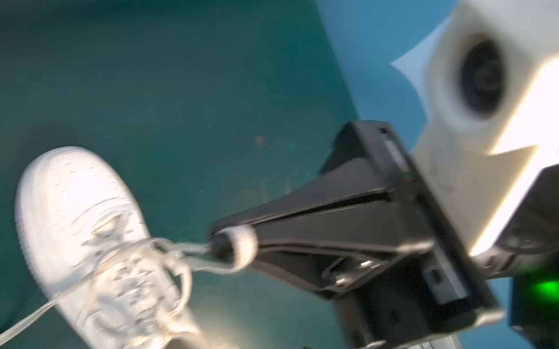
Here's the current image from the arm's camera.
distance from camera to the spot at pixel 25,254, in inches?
9.0in
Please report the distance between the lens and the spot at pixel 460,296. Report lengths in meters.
0.120m
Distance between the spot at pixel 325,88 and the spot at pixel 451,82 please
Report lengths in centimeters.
52.1cm
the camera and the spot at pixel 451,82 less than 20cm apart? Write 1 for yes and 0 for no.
1
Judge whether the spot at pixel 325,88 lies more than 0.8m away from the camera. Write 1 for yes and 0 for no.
0
